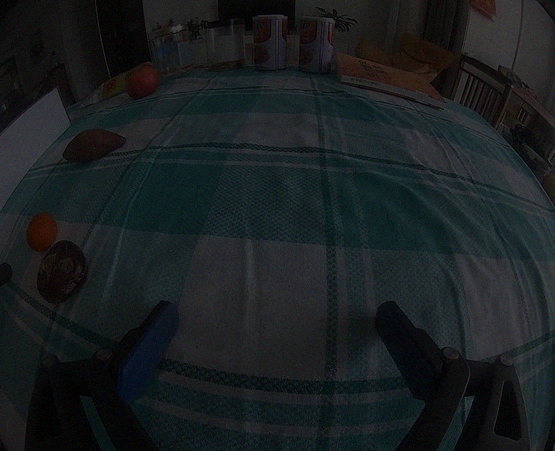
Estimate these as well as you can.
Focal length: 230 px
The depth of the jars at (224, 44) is 35 cm.
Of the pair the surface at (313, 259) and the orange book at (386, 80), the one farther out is the orange book at (386, 80).
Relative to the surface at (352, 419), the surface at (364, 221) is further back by 7 cm.
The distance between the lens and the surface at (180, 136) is 22 cm.
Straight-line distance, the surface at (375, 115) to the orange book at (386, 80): 15 cm.
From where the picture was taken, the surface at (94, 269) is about 12 cm away.
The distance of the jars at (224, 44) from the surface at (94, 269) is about 45 cm.
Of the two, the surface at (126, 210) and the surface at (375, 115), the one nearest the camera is the surface at (126, 210).
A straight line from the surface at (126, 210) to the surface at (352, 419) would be 20 cm long.
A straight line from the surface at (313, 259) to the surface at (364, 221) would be 5 cm long.
